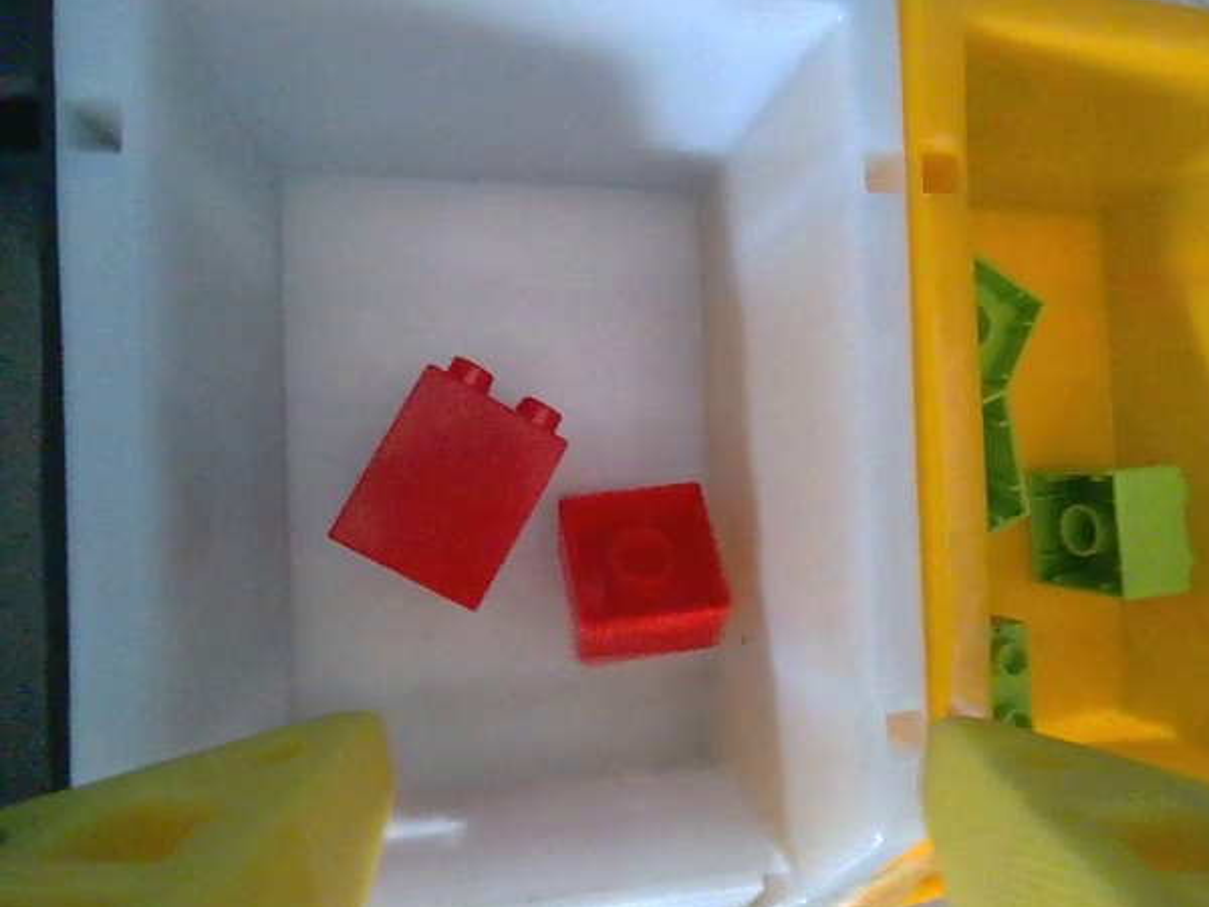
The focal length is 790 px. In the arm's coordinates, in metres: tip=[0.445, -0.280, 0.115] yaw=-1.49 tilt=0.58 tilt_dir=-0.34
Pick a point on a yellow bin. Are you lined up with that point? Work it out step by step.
Yellow bin: pixel (1099, 140)
Where the gripper would land: (550, 629)
Gap right in the picture ≈ 0.112 m
Gap up in the picture ≈ 0.110 m
Picture right, in the arm's axes = (cos(yaw), sin(yaw)) = (cos(-1.49), sin(-1.49)) = (0.081, -0.997)
Picture up, in the arm's axes = (-sin(yaw), cos(yaw)) = (0.997, 0.081)
Move = gap right * picture right + gap up * picture up = 0.112 * (0.081, -0.997) + 0.110 * (0.997, 0.081) = (0.119, -0.103) m
New position = tip + move = (0.445, -0.280) + (0.119, -0.103) = (0.564, -0.383) m
Distance to move = sqrt(0.119^2 + (-0.103)^2) = 0.157 m
Lined up (within 0.02 m)? 0.157 >= 0.02, so no
